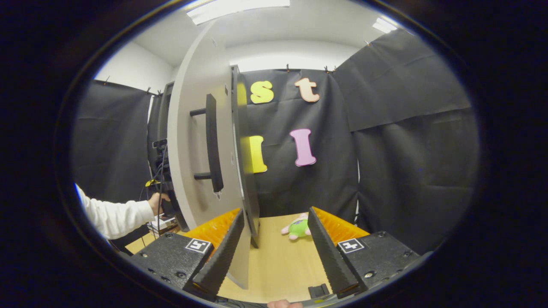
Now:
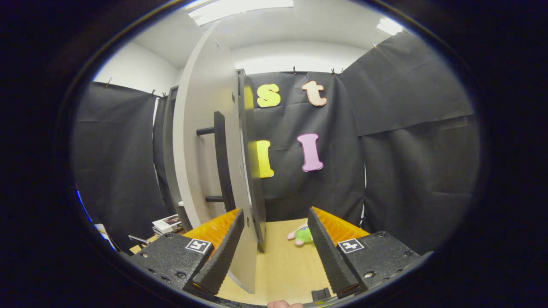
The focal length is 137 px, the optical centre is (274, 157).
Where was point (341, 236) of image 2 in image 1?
on the gripper
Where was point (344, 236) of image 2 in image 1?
on the gripper
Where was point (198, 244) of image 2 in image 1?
on the gripper
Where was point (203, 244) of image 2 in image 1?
on the gripper
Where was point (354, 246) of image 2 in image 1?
on the gripper
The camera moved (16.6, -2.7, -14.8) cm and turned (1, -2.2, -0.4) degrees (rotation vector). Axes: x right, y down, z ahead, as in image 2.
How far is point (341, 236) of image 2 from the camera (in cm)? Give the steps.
Same point in image 1: it moves with the camera, so can't triangulate
Depth by eye ~ 8.6 cm
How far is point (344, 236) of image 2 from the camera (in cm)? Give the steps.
Same point in image 1: it moves with the camera, so can't triangulate
Depth by eye ~ 8.4 cm
